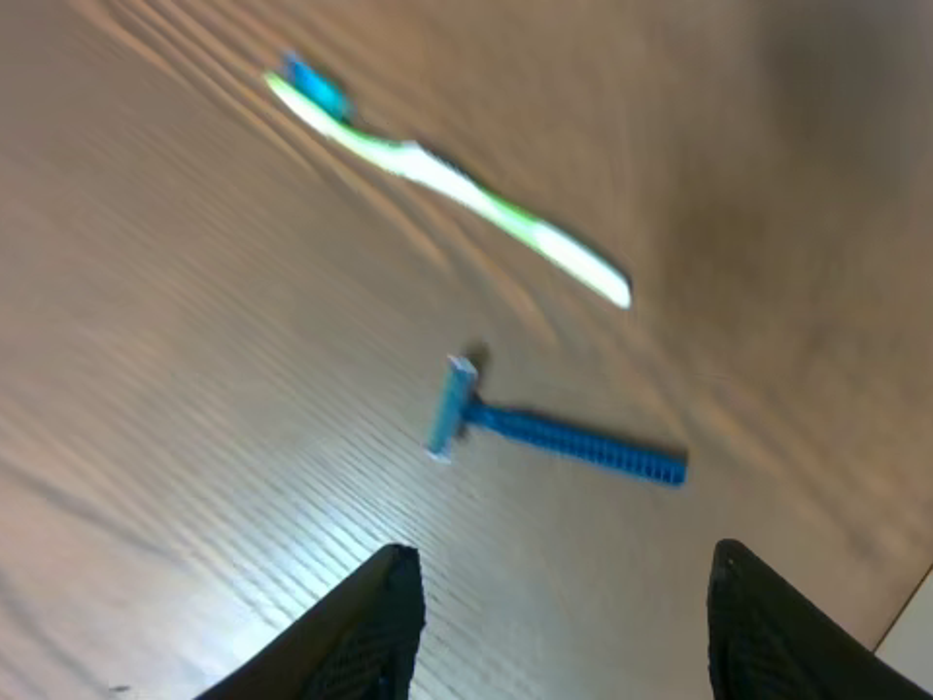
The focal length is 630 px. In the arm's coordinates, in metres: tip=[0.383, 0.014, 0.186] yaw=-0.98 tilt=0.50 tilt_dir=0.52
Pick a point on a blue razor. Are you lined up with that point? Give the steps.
Blue razor: at (554, 436)
Where the gripper would land: (531, 443)
Offset right in the image ≈ 0.010 m
Offset up in the image ≈ 0.003 m
Image right, in the arm's axes = (cos(yaw), sin(yaw)) = (cos(-0.98), sin(-0.98)) = (0.557, -0.830)
Image up, in the arm's axes = (-sin(yaw), cos(yaw)) = (0.830, 0.557)
Move = offset right × image right + offset up × image up = 0.010 × (0.557, -0.830) + 0.003 × (0.830, 0.557) = (0.008, -0.007) m
New position = tip + move = (0.383, 0.014) + (0.008, -0.007) = (0.391, 0.007) m
Length of the move = √(0.008² + (-0.007)²) = 0.011 m
Lined up (within 0.02 m)? 0.011 < 0.02, so yes
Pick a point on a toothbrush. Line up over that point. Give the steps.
Toothbrush: at (304, 90)
Where the gripper would land: (531, 443)
Offset right in the image ≈ -0.107 m
Offset up in the image ≈ 0.161 m
Image right, in the arm's axes = (cos(yaw), sin(yaw)) = (cos(-0.98), sin(-0.98)) = (0.557, -0.830)
Image up, in the arm's axes = (-sin(yaw), cos(yaw)) = (0.830, 0.557)
Move = offset right × image right + offset up × image up = -0.107 × (0.557, -0.830) + 0.161 × (0.830, 0.557) = (0.074, 0.178) m
New position = tip + move = (0.383, 0.014) + (0.074, 0.178) = (0.457, 0.192) m
Length of the move = √(0.074² + 0.178²) = 0.193 m
Lined up already (within 0.02 m)? 0.193 ≥ 0.02, so no
